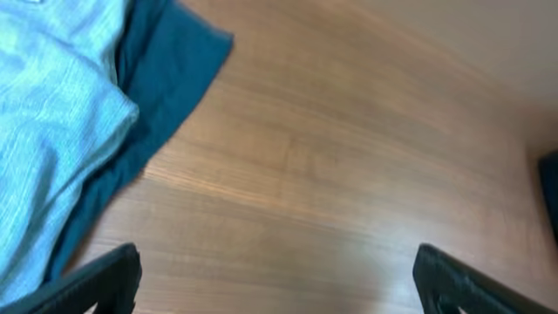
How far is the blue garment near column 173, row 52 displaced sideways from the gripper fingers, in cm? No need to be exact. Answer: 12 centimetres to the left
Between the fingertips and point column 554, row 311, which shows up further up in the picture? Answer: the fingertips
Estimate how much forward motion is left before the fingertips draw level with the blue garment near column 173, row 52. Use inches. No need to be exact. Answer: 11 inches
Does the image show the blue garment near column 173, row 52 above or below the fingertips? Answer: above
